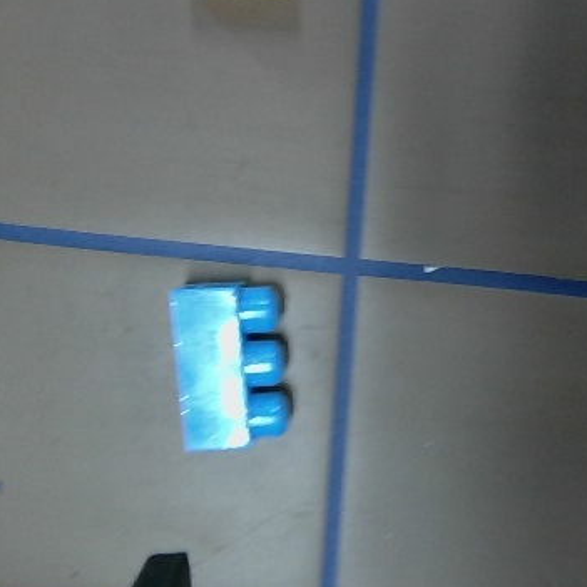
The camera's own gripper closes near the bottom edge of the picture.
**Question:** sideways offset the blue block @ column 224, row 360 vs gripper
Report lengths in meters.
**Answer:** 0.098 m to the left or so.

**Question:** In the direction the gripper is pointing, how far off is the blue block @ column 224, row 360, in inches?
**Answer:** Approximately 11.0 in.

